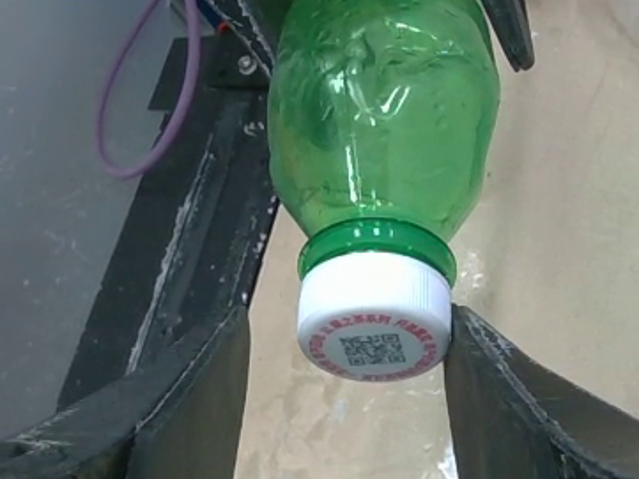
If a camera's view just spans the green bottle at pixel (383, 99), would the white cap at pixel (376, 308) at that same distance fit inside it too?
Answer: yes
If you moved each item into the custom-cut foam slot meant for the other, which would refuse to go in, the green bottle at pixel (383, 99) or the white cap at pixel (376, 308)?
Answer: the green bottle
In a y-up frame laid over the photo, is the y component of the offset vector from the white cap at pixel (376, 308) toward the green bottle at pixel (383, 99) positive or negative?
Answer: positive
